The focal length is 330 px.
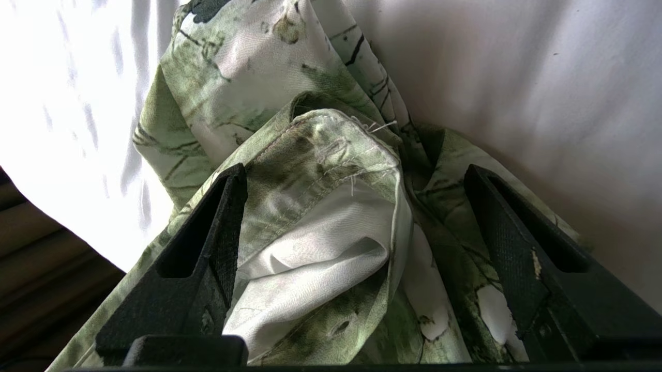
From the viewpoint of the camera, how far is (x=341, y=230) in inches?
4.28

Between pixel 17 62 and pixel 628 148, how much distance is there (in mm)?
467

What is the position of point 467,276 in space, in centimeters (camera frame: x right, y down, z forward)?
(4.9, 3.2, 12.1)

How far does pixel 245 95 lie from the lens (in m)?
0.13

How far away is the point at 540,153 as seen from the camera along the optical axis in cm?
12.0

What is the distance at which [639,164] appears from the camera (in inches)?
4.23

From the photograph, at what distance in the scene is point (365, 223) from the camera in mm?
107

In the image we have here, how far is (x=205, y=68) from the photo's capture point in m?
0.13

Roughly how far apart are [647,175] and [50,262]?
4.766 ft

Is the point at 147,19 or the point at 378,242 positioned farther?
the point at 147,19

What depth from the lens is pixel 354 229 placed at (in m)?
0.11

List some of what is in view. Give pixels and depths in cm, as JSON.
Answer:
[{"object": "shirt", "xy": [331, 170], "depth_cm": 11.3}]

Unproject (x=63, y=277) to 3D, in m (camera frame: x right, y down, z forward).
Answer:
(-0.942, 0.316, 1.156)

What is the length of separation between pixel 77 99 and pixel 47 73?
4.3cm

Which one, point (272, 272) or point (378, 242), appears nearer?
point (378, 242)

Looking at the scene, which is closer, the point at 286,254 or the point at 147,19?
the point at 286,254

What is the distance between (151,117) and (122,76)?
0.13 m

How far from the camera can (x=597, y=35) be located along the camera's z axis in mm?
100
